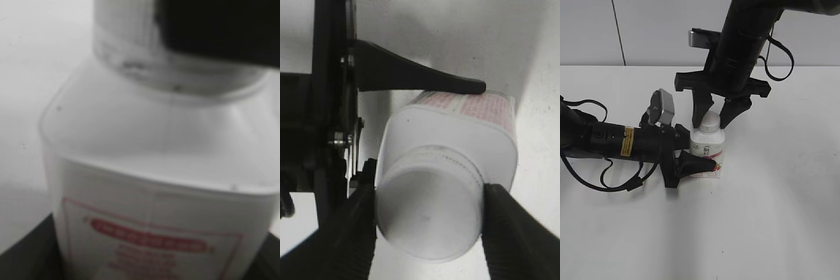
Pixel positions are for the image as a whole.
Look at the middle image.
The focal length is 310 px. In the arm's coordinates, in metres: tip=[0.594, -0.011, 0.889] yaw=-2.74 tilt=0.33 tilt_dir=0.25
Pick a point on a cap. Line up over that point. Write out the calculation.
Cap: at (427, 211)
Going straight down, the gripper lands at: (430, 208)
Error right in the image ≈ 0.002 m
Error up in the image ≈ 0.006 m
Image right, in the arm's axes = (cos(yaw), sin(yaw)) = (cos(-2.74), sin(-2.74)) = (-0.920, -0.391)
Image up, in the arm's axes = (-sin(yaw), cos(yaw)) = (0.391, -0.920)
Move = error right × image right + error up × image up = 0.002 × (-0.920, -0.391) + 0.006 × (0.391, -0.920) = (0.001, -0.006) m
Target = tip + move = (0.594, -0.011) + (0.001, -0.006) = (0.595, -0.017) m
Length of the move = √(0.001² + (-0.006)²) = 0.006 m
Lined up already (within 0.02 m)? 0.006 < 0.02, so yes
